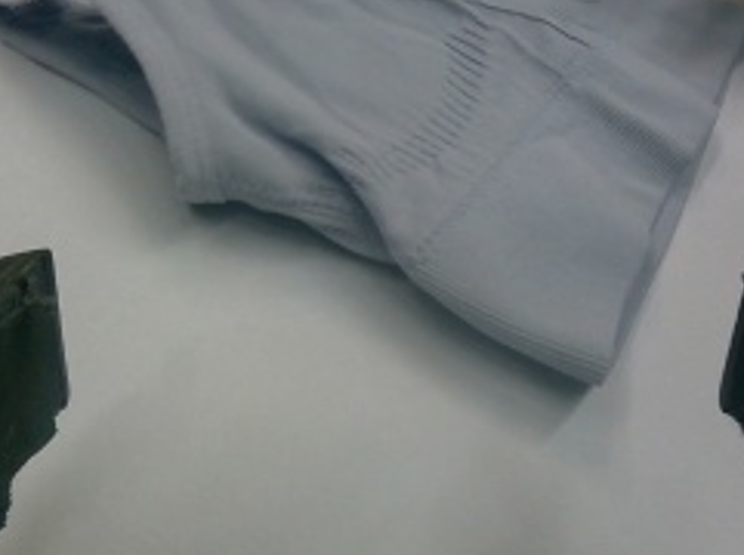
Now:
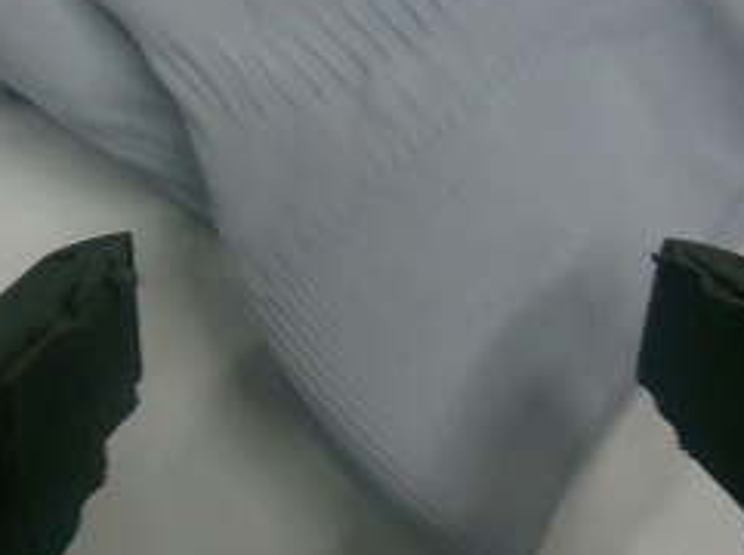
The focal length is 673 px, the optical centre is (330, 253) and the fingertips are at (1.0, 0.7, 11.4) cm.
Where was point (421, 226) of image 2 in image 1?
[492, 221]
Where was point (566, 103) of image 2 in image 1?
[544, 163]
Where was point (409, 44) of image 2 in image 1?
[450, 143]
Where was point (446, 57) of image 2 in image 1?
[473, 147]
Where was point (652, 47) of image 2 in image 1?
[581, 135]
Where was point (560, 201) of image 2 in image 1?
[561, 208]
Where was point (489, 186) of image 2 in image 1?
[520, 202]
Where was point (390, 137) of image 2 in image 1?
[459, 183]
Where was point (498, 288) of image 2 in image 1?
[544, 247]
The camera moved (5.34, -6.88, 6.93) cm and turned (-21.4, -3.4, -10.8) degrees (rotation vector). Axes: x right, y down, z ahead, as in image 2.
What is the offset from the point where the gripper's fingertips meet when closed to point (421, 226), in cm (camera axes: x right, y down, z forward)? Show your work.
Same point in image 1: (492, 221)
Lens distortion: small
Without the rotation = (492, 221) rotated by (21.4, 3.4, 10.8) degrees = (580, -10)
Parallax in y = -10 − 226 = -236 px
Pixels from centre = -10 − 253 = -263 px
Depth = (focal length × move down − pixels from centre × move ahead) ÷ parallax = (673 × (-6.88) − (-263) × 6.93) ÷ (-236) = (-4630.24 − (-1822.59)) ÷ (-236) = -2807.65 ÷ (-236) = 11.9 cm
Right of the camera = (x − centre x) × depth ÷ focal length = (421 − 330) × 11.9 ÷ 673 = 1.6 cm
Down from the camera = (y − centre y) × depth ÷ focal length = (226 − 253) × 11.9 ÷ 673 = -0.5 cm
From the fingertips = (right, down, depth) − fingertips = (1.6, -0.5, 11.9) − (1.0, 0.7, 11.4) = (0.6, -1.2, 0.5) cm
If I closed now, would that point be between the fingertips? maybe
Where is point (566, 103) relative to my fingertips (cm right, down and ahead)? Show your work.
Same point in image 1: (544, 163)
Lens distortion: small
Without the rotation = (544, 163) rotated by (21.4, 3.4, 10.8) degrees = (659, -69)
Parallax in y = -69 − 103 = -172 px
Pixels from centre = -69 − 253 = -322 px
Depth = (focal length × move down − pixels from centre × move ahead) ÷ parallax = (673 × (-6.88) − (-322) × 6.93) ÷ (-172) = (-4630.24 − (-2231.46)) ÷ (-172) = -2398.78 ÷ (-172) = 13.9 cm
Right of the camera = (x − centre x) × depth ÷ focal length = (566 − 330) × 13.9 ÷ 673 = 4.9 cm
Down from the camera = (y − centre y) × depth ÷ focal length = (103 − 253) × 13.9 ÷ 673 = -3.1 cm
From the fingertips = (right, down, depth) − fingertips = (4.9, -3.1, 13.9) − (1.0, 0.7, 11.4) = (3.9, -3.8, 2.5) cm
If I closed now, would that point be between the fingertips? no
